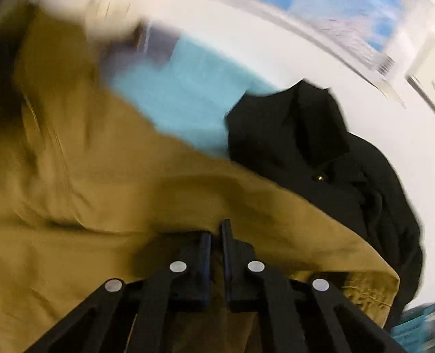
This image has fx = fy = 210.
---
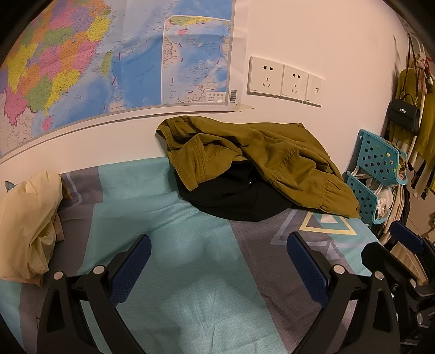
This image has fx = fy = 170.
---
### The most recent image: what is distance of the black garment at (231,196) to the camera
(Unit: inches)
I'd estimate 10.8 inches.

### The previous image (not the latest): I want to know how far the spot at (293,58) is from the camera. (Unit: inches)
The camera is 10.3 inches from the spot at (293,58).

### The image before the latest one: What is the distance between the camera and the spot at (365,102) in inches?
Estimated at 9.1 inches.

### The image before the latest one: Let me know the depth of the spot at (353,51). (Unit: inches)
It's about 7.9 inches away.

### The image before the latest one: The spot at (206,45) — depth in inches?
Close to 12.4 inches.

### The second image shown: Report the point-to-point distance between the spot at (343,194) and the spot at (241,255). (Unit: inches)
I'd say 10.3 inches.

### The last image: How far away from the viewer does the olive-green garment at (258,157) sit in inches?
Around 11.5 inches.

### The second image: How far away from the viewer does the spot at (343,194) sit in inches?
Somewhere near 11.5 inches.

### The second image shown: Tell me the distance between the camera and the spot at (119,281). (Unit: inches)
Depth: 2.4 inches.

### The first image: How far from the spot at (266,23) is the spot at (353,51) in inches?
The distance is about 5.2 inches.

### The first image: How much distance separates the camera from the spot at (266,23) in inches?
9.6 inches or so.

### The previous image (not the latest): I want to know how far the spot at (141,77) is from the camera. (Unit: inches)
Around 12.0 inches.

